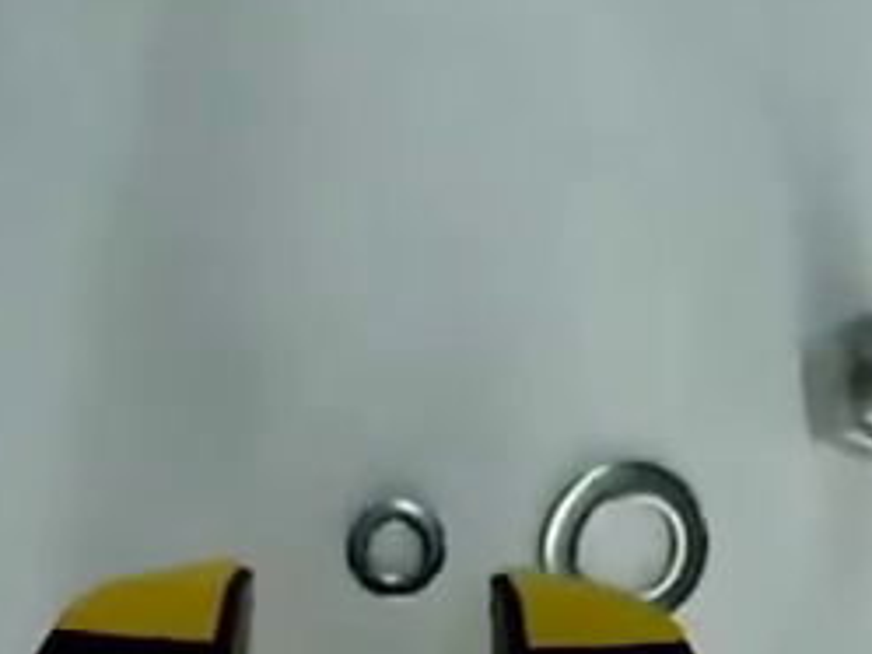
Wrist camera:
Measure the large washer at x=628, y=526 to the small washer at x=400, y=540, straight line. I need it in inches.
1.8
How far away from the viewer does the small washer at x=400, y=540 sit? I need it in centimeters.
13.6
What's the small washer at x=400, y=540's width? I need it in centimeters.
2.0
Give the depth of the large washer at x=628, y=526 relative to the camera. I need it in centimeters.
13.3
